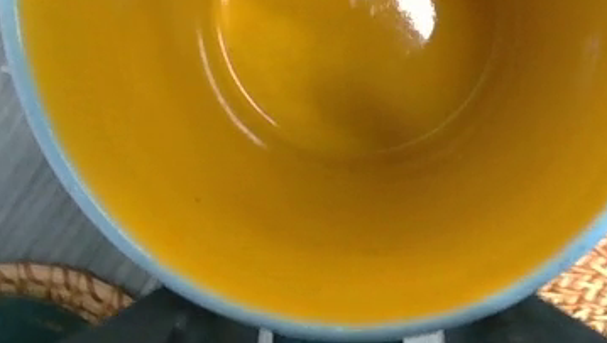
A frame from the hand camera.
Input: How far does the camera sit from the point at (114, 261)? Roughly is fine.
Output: 223 mm
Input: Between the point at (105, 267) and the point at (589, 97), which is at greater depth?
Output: the point at (105, 267)
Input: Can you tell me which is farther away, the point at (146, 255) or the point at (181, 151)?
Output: the point at (181, 151)
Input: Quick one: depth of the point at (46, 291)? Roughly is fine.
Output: 222 mm
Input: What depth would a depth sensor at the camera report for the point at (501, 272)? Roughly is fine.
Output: 92 mm
